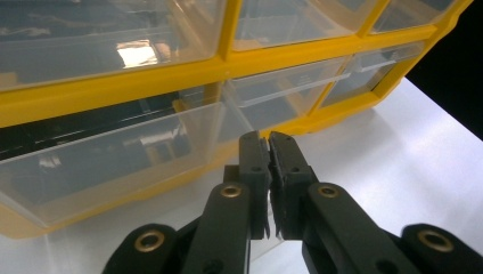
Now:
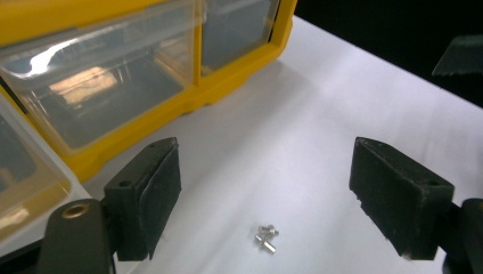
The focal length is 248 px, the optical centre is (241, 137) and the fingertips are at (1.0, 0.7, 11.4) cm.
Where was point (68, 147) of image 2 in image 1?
[217, 141]
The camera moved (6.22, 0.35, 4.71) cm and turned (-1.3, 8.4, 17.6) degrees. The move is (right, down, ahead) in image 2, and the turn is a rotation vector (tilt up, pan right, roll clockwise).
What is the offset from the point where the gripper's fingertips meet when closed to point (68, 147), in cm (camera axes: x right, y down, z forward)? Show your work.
Match in image 1: (217, 141)
Lens distortion: small
With the camera's turn undone = (217, 141) rotated by (1.3, -8.4, -17.6) degrees = (182, 148)
Shift in x = 182 - 68 = 114 px
Pixels from centre = 182 - 241 = -59 px
Depth = (focal length * move right - pixels from centre * move ahead) / shift = (248 * 6.22 - (-59) * 4.71) / 114 = (1542.56 - (-277.89)) / 114 = 1820.45 / 114 = 16.0 cm
Right of the camera = (x - centre x) * depth / focal length = (68 - 241) * 16.0 / 248 = -11.2 cm
Down from the camera = (y - centre y) * depth / focal length = (147 - 137) * 16.0 / 248 = 0.6 cm
From the fingertips = (right, down, depth) - fingertips = (-11.2, 0.6, 16.0) - (1.0, 0.7, 11.4) = (-12.2, -0.1, 4.6) cm
Would the fingertips close on that exact spot? no
